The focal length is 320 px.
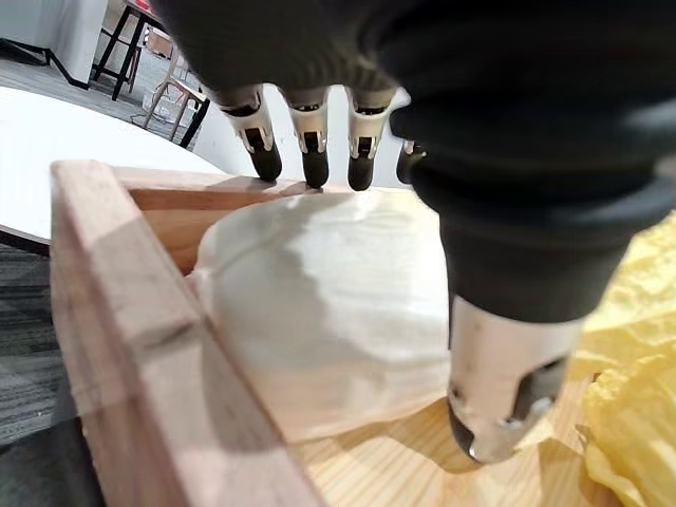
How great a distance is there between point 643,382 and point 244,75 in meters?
0.182

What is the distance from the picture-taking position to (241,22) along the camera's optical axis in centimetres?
6.6

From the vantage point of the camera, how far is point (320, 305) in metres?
0.097

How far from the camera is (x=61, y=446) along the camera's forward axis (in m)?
0.101

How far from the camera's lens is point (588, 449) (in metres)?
0.142

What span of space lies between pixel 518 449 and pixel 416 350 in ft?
0.275

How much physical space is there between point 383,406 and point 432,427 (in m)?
0.049

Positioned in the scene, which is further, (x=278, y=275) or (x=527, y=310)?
(x=278, y=275)

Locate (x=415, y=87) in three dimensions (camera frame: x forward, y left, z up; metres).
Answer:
(0.055, -0.012, 0.030)

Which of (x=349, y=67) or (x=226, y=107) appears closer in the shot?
(x=349, y=67)

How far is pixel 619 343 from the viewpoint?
14.7 cm

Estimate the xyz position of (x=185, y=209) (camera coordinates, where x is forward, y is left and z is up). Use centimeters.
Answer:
(12.6, 6.4, 2.1)

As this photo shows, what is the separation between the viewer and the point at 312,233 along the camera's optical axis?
0.117 metres

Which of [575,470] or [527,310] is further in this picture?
[575,470]

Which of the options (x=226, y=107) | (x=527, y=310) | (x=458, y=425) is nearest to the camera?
(x=527, y=310)

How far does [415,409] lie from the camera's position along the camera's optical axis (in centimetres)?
10.4

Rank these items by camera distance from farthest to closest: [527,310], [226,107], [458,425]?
[226,107] > [458,425] > [527,310]

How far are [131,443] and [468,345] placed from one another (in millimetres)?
76

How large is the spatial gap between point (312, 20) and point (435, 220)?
0.090 metres

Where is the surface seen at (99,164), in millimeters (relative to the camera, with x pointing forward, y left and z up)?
(111, 85, 34)

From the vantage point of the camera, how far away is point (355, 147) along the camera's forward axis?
0.492ft

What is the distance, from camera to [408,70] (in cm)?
5.4

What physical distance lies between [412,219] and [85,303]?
4.36 inches
